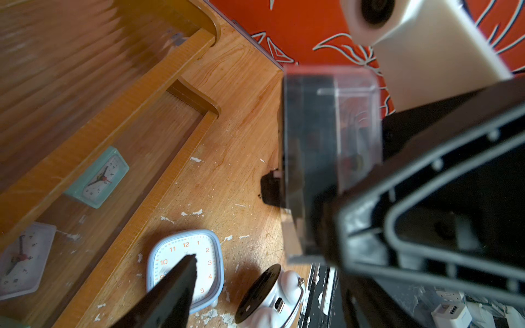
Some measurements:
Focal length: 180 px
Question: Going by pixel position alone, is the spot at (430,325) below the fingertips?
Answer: yes

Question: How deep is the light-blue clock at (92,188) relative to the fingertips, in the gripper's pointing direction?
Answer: 10 cm

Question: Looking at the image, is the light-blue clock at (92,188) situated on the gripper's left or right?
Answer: left

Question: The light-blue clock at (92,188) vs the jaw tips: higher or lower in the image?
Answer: higher

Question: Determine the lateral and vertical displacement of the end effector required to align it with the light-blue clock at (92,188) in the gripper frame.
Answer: left by 19 cm / down by 3 cm

